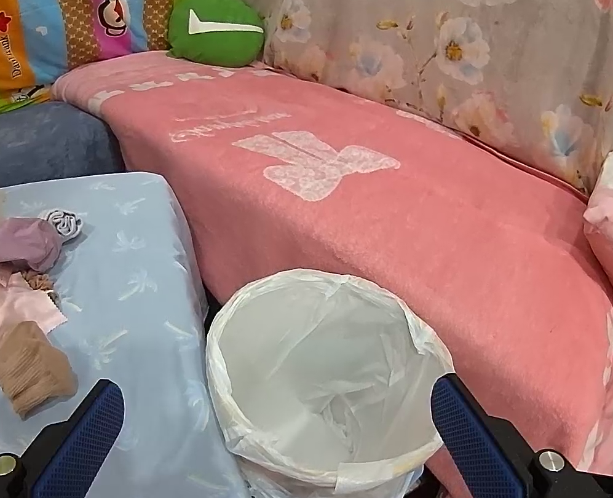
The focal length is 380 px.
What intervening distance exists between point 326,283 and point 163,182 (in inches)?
13.22

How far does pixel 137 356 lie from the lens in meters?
0.320

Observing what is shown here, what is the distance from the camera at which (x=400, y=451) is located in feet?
1.199

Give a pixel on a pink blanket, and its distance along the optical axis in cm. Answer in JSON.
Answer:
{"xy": [370, 185], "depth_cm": 59.8}

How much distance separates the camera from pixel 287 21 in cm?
111.1

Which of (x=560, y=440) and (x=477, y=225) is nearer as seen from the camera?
(x=560, y=440)

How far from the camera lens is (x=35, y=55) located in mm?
810

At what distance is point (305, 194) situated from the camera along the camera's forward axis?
0.534 meters

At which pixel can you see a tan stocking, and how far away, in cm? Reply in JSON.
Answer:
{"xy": [31, 367], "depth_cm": 24.3}

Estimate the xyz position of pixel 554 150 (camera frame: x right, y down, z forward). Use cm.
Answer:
(61.9, -25.4, 78.2)

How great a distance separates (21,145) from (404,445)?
0.948 meters

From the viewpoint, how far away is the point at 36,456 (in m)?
0.061

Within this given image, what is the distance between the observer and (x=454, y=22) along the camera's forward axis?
799mm

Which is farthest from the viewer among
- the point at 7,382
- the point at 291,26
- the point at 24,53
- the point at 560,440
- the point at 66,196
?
the point at 291,26

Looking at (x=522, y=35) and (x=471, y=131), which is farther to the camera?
(x=471, y=131)

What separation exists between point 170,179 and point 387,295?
0.439 metres

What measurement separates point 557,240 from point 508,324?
0.302 metres

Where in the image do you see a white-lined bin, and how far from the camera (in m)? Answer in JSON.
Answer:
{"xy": [327, 364], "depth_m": 0.502}

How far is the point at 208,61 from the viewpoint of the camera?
1.195 m

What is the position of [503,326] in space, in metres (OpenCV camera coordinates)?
(0.230, 0.085, 0.393)
